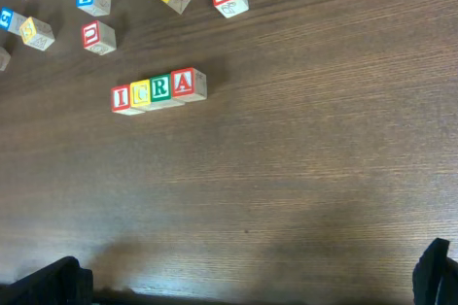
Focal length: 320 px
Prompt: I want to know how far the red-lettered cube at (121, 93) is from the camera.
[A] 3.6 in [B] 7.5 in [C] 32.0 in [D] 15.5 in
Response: [D]

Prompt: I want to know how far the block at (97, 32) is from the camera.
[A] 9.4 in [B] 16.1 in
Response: [B]

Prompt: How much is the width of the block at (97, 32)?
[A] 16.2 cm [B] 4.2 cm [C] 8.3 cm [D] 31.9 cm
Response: [B]

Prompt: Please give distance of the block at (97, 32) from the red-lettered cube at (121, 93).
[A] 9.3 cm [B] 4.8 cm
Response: [A]

